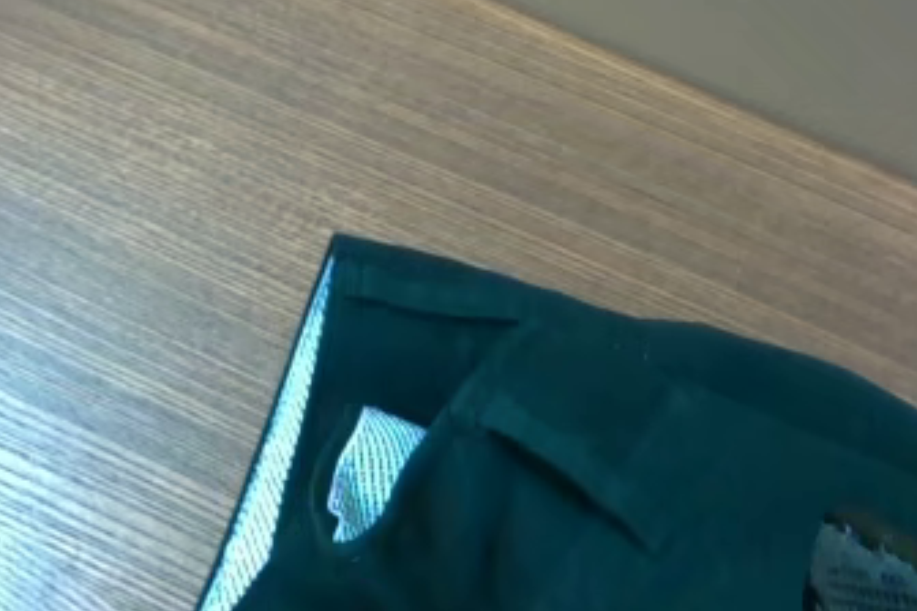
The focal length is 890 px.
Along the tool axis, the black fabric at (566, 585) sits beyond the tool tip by 0.09 m.
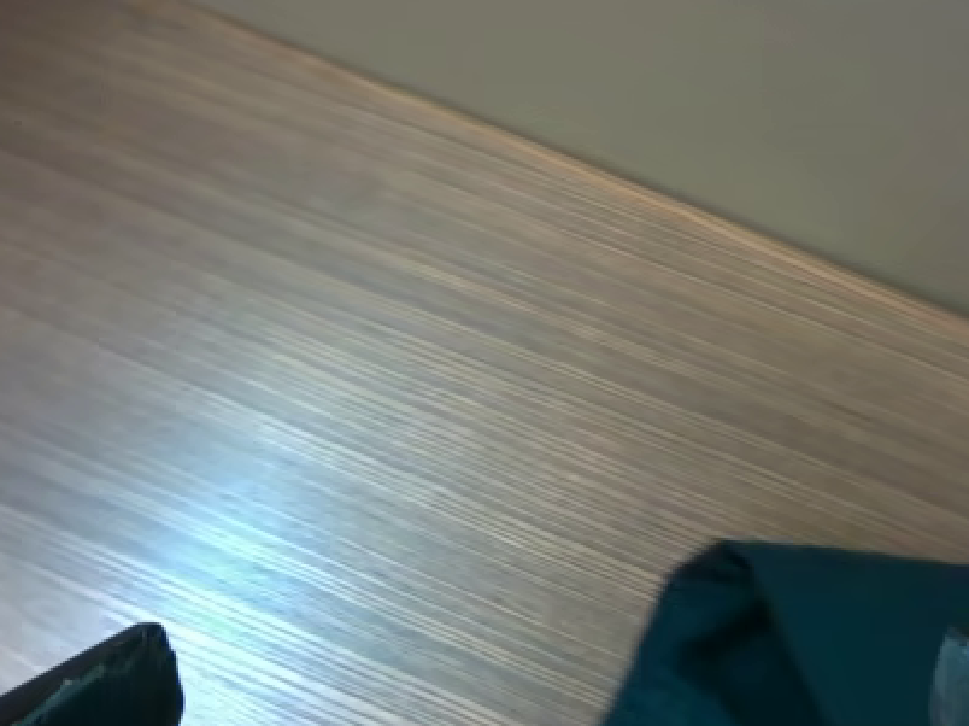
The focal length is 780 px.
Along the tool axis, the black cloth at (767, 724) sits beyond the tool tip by 0.09 m.
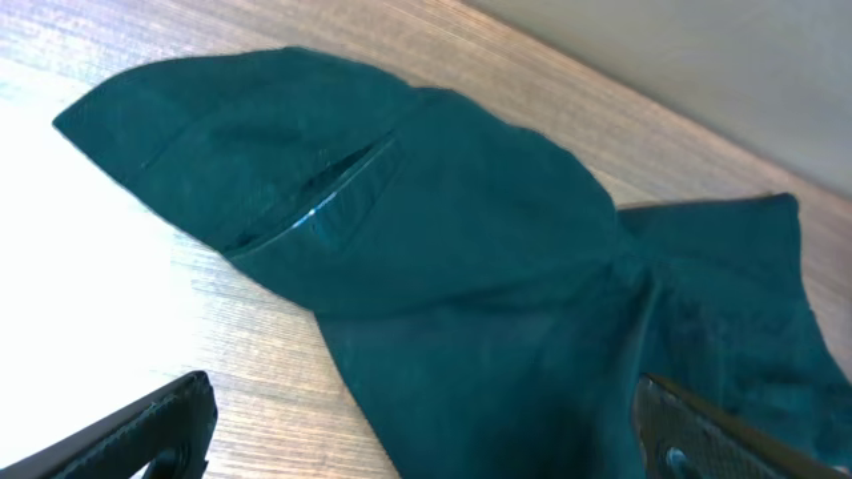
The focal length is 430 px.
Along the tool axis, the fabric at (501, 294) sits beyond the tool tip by 0.15 m.
